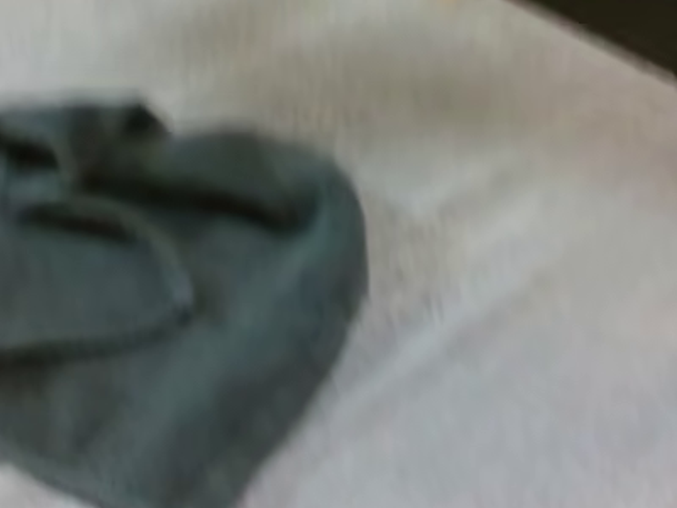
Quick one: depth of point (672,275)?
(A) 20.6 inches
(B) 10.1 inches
A
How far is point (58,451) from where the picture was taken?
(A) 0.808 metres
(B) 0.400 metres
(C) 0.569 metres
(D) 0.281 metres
B
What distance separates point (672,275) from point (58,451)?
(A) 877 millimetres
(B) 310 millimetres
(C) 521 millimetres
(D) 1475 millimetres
B
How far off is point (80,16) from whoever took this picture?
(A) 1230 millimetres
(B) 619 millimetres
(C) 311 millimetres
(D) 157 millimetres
B
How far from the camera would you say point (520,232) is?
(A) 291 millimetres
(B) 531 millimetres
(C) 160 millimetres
B
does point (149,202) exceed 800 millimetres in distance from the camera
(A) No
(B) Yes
A
